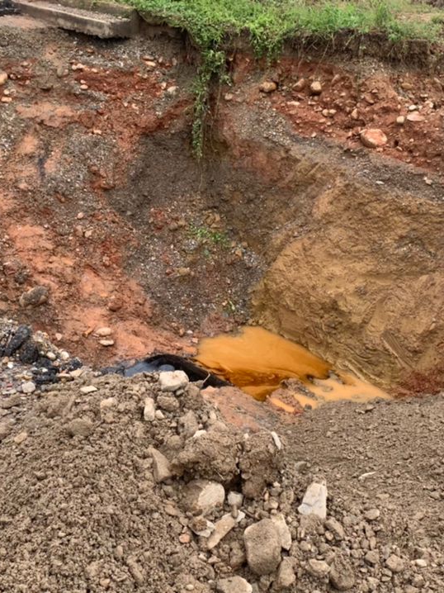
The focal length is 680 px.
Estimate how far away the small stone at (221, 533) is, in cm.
316.4
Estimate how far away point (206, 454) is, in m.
3.285
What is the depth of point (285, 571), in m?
3.033
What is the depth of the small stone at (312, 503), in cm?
339.3
